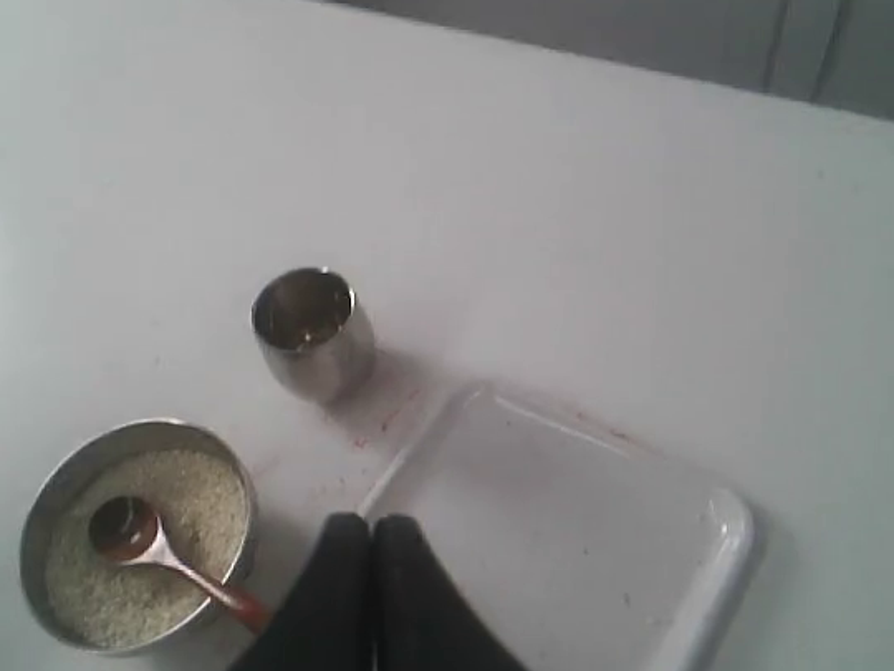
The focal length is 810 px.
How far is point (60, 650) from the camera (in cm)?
51.5
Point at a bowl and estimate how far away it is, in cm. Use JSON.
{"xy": [129, 439], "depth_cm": 52.3}
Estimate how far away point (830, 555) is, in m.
0.451
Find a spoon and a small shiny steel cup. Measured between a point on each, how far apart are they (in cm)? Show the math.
Spoon: at (126, 534), depth ≈ 49.6 cm
Small shiny steel cup: at (328, 360), depth ≈ 52.3 cm
Offset across the image ≈ 16.0 cm
Depth offset = 52.3 - 49.6 = 2.7 cm
Total distance = √(offset across the image² + depth offset²) = √(16.0² + 2.7²) = 16.2 cm
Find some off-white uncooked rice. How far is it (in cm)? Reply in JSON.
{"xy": [116, 605], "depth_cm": 46.9}
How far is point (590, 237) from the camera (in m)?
0.607
